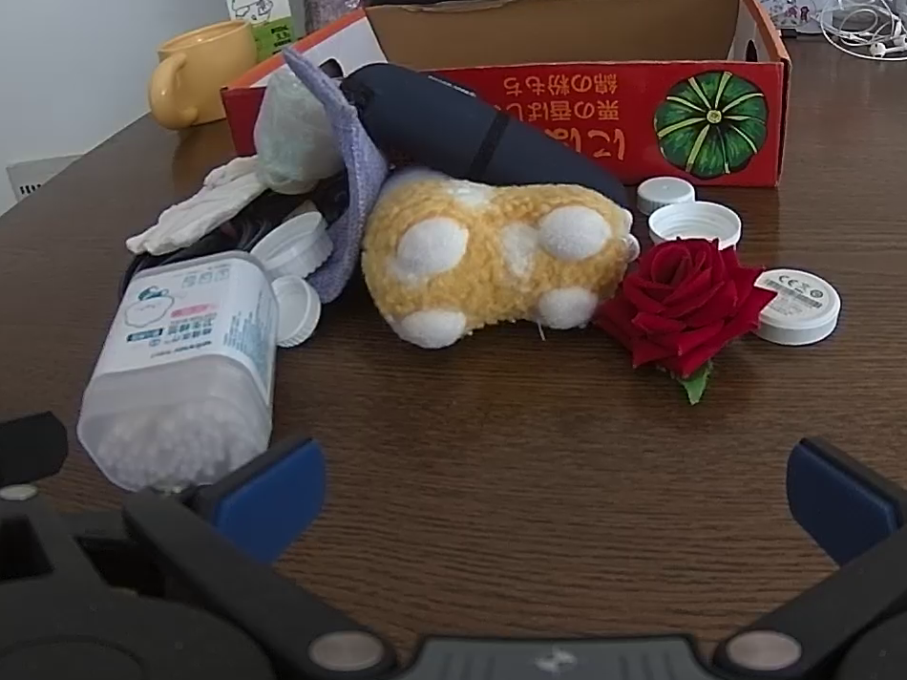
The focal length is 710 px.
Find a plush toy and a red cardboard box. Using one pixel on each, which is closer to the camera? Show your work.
Plush toy: pixel (458, 255), depth ~ 24.8 cm
Red cardboard box: pixel (654, 83), depth ~ 34.9 cm
Comparison: 24.8 < 34.9
Answer: plush toy
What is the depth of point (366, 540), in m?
0.199
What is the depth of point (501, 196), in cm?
26.7
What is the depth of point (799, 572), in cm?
17.7
